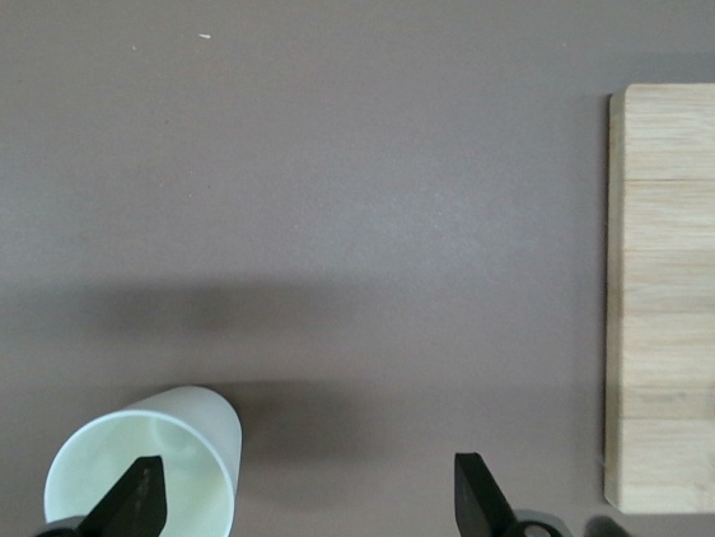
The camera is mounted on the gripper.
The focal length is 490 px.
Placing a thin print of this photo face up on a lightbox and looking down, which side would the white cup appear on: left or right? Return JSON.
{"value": "left"}
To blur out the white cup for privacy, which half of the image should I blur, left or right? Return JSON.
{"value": "left"}
